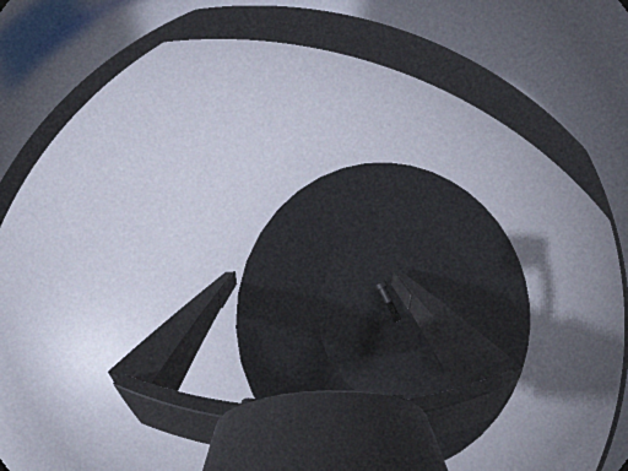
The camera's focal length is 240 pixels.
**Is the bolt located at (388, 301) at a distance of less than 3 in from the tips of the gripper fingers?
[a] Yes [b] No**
a

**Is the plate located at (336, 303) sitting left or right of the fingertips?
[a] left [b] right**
b

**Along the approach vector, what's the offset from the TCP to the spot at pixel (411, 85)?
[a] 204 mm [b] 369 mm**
a

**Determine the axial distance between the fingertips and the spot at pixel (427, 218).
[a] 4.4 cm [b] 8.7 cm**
a

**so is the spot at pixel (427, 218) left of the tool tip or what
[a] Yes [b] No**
b

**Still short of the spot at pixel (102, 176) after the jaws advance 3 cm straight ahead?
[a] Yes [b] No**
a

